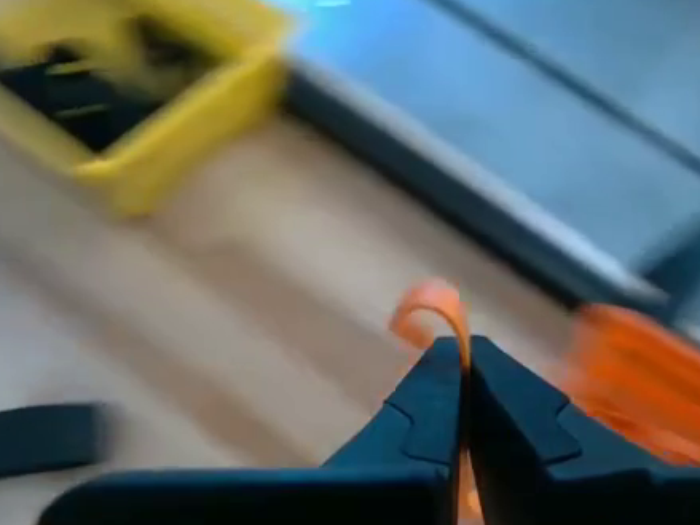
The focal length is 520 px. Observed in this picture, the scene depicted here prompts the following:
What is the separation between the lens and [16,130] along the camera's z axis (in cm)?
19.7

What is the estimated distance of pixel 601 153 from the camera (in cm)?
129.0

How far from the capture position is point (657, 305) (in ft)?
0.76

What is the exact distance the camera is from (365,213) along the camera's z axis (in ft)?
0.85

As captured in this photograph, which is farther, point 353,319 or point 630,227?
point 630,227

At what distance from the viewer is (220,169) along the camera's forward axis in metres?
0.26

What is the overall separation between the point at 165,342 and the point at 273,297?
46 millimetres

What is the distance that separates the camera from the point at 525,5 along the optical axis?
1.67m

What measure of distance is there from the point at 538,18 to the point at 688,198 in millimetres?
800

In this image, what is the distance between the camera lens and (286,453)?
0.20m

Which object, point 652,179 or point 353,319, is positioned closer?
point 353,319

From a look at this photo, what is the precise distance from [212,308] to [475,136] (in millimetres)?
1130

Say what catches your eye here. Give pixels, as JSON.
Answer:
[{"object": "orange rubber band", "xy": [432, 316]}]

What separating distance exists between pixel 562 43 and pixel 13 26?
1673 millimetres

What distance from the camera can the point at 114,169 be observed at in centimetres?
19.0

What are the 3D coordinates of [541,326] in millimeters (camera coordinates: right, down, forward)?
(92, 31, 239)

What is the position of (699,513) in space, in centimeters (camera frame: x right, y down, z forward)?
(2.3, 1.7, 3.2)

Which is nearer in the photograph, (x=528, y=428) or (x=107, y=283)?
(x=528, y=428)
